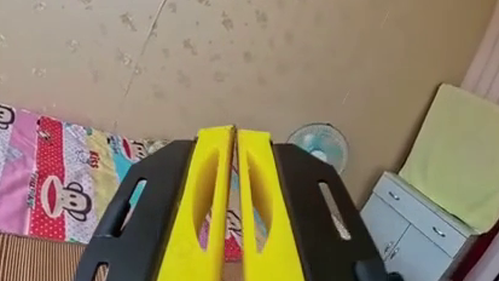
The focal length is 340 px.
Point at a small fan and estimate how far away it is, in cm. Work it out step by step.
Pixel: (320, 139)
Edge pixels: (300, 128), (347, 156)
Size in pixels = sqrt((347 - 300)^2 + (156 - 128)^2) = 55 px
True size ≈ 35.8 cm
Depth = focal length * true size / size in pixels = 340 * 35.8 / 55 = 221.3 cm
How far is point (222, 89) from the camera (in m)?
2.06
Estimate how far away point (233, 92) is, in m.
2.11
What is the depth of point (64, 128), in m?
1.64
